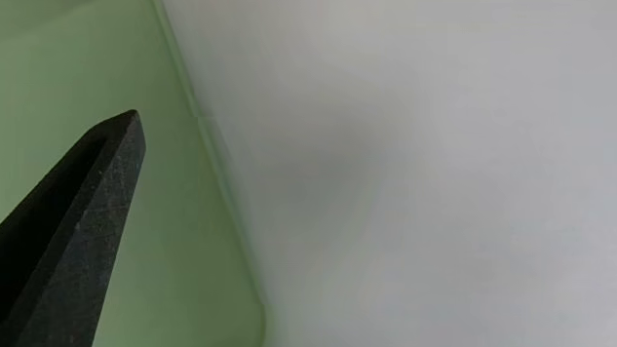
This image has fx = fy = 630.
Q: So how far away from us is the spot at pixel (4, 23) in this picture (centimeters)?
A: 37.1 centimetres
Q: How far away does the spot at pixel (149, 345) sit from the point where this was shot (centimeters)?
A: 34.3 centimetres
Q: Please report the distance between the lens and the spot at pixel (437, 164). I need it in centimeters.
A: 31.6 centimetres
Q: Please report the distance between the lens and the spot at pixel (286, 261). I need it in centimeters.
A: 33.0 centimetres
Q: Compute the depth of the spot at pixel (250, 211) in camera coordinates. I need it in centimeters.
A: 33.6 centimetres
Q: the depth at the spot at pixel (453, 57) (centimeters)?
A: 31.7 centimetres
